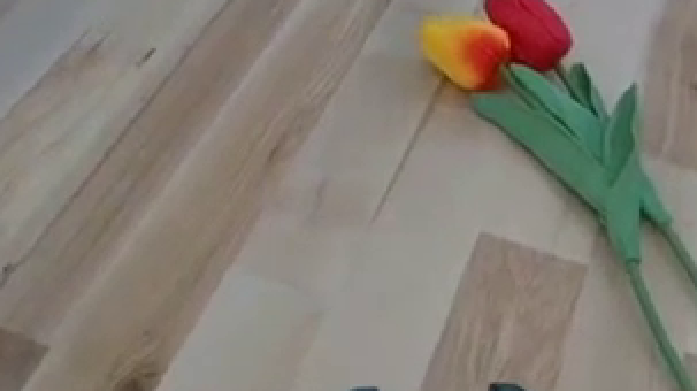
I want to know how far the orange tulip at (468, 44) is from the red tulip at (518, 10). Roughly 32 millimetres
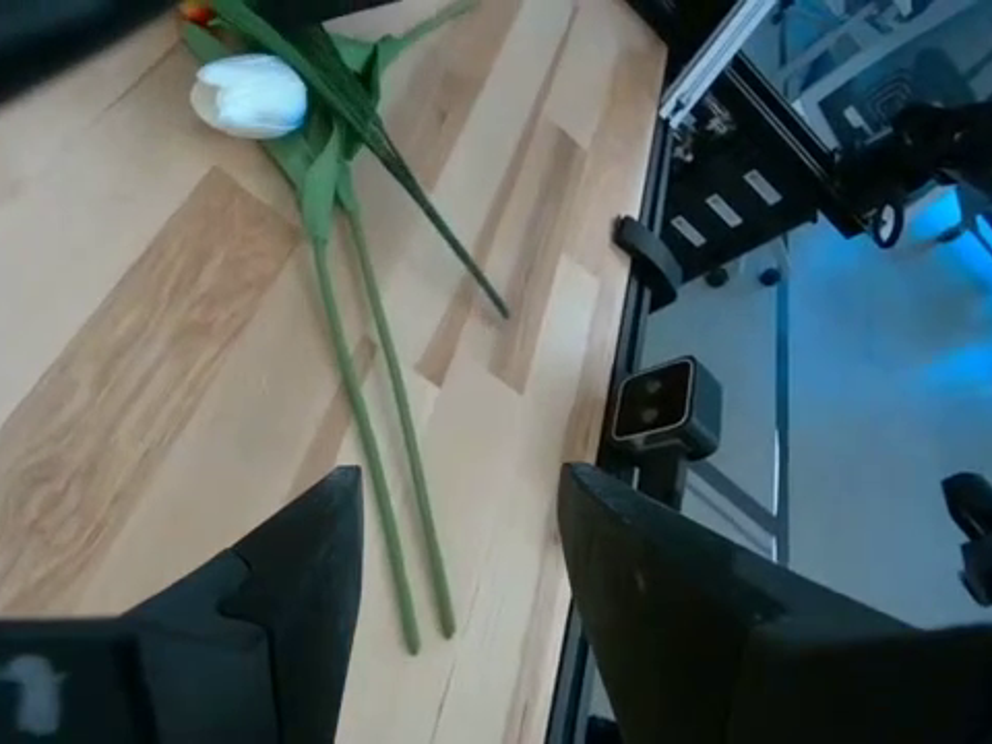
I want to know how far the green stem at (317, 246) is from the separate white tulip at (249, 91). Roughly 67 millimetres
